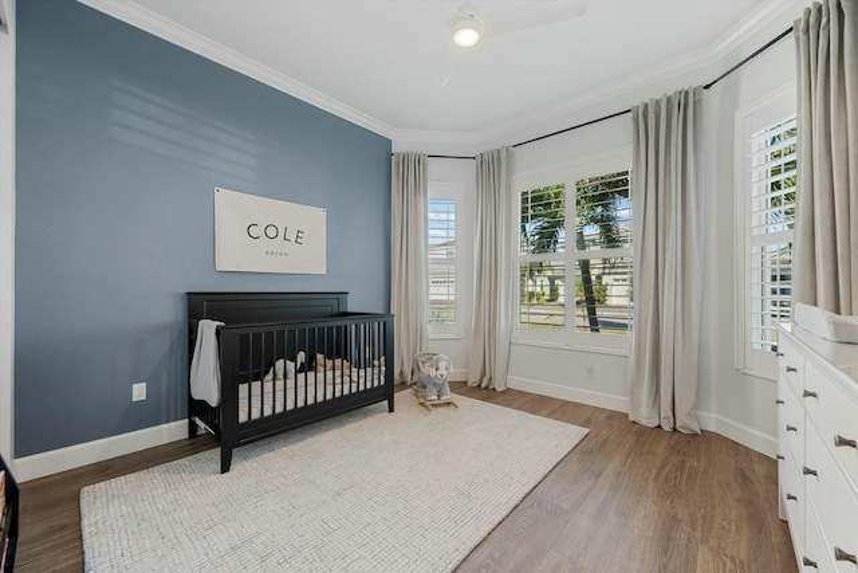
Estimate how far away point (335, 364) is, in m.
2.744
